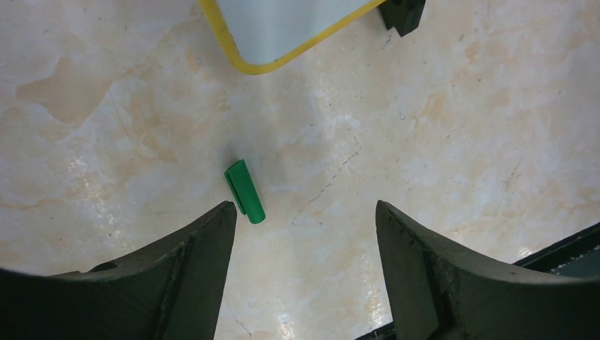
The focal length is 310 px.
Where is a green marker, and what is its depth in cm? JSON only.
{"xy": [238, 178], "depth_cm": 18.7}
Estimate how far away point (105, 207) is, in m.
0.18
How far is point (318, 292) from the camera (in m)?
0.24
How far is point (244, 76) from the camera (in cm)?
18.2
